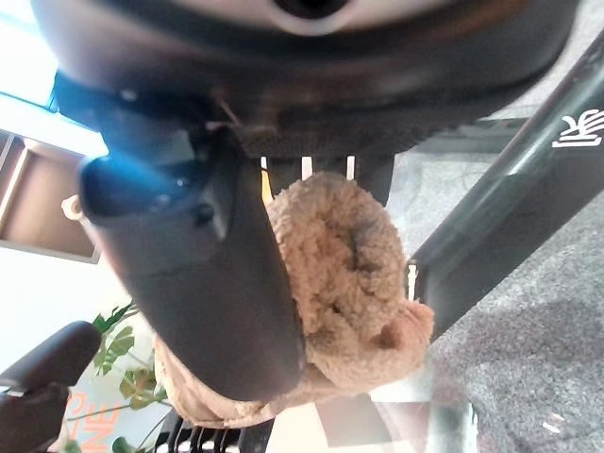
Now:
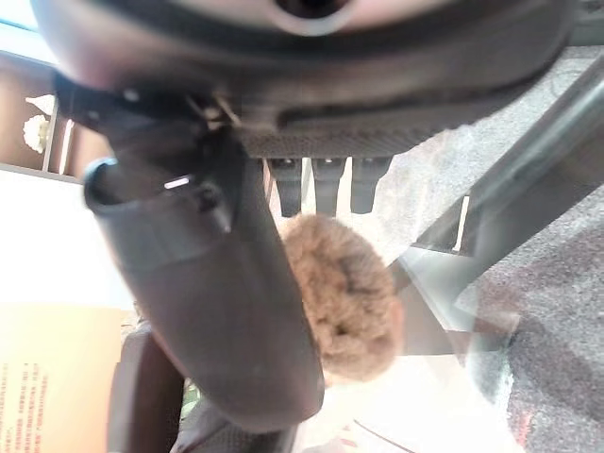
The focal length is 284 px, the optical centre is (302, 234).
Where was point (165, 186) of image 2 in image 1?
moved
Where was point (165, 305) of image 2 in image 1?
on the gripper
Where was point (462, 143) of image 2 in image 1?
[400, 224]
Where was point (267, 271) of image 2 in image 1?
on the gripper
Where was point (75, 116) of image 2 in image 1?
on the gripper
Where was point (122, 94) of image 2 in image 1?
on the gripper
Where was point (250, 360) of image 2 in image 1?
moved
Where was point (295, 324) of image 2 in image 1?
moved
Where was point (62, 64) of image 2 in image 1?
on the gripper
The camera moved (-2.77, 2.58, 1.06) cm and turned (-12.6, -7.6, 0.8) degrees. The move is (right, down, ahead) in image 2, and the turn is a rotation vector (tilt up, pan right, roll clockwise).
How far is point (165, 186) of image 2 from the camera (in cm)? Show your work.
In image 1: it moved, so can't triangulate
Depth ≈ 5.2 cm
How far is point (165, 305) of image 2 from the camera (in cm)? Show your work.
In image 1: it moves with the camera, so can't triangulate
Depth ≈ 6.3 cm
